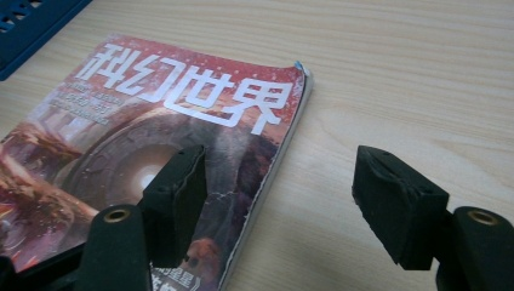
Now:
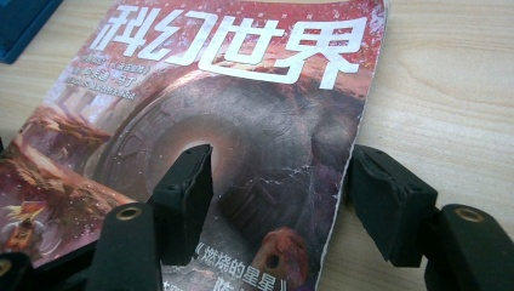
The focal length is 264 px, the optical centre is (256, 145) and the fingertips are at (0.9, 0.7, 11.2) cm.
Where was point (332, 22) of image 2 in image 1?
[270, 82]
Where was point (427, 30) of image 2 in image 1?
[340, 96]
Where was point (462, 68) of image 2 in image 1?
[359, 128]
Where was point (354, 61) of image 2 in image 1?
[278, 115]
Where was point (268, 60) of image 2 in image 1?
[218, 105]
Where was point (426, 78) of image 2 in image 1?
[333, 132]
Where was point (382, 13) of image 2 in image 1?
[301, 83]
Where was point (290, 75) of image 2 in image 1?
[232, 120]
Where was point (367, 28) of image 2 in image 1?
[291, 92]
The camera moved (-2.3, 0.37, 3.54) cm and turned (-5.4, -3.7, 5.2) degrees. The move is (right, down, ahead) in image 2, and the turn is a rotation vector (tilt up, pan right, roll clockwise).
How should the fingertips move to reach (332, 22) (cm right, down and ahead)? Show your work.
Same point in image 1: (270, 82)
Lens distortion: small
With the camera's turn undone = (270, 82) rotated by (5.4, 3.7, -5.2) degrees = (281, 53)
Disparity in x = 281 - 332 = -51 px
Pixels from centre = 281 - 256 = 25 px
Depth = (focal length × move right - pixels from centre × move ahead) / disparity = (264 × (-2.3) - 25 × 3.54) / (-51) = (-607.2 - 88.5) / (-51) = -695.7 / (-51) = 13.6 cm
Right of the camera = (x - centre x) × depth / focal length = (332 - 256) × 13.6 / 264 = 3.9 cm
Down from the camera = (y - centre y) × depth / focal length = (22 - 145) × 13.6 / 264 = -6.3 cm
From the fingertips = (right, down, depth) - fingertips = (3.9, -6.3, 13.6) - (0.9, 0.7, 11.2) = (3.0, -7.0, 2.4) cm
Is that point where the fingertips would close? no
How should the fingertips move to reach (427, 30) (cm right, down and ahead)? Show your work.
Same point in image 1: (340, 96)
Lens distortion: small
With the camera's turn undone = (340, 96) rotated by (5.4, 3.7, -5.2) degrees = (355, 60)
Disparity in x = 355 - 427 = -72 px
Pixels from centre = 355 - 256 = 99 px
Depth = (focal length × move right - pixels from centre × move ahead) / disparity = (264 × (-2.3) - 99 × 3.54) / (-72) = (-607.2 - 350.46) / (-72) = -957.66 / (-72) = 13.3 cm
Right of the camera = (x - centre x) × depth / focal length = (427 - 256) × 13.3 / 264 = 8.6 cm
Down from the camera = (y - centre y) × depth / focal length = (30 - 145) × 13.3 / 264 = -5.8 cm
From the fingertips = (right, down, depth) - fingertips = (8.6, -5.8, 13.3) - (0.9, 0.7, 11.2) = (7.7, -6.5, 2.1) cm
Is that point where the fingertips would close? no
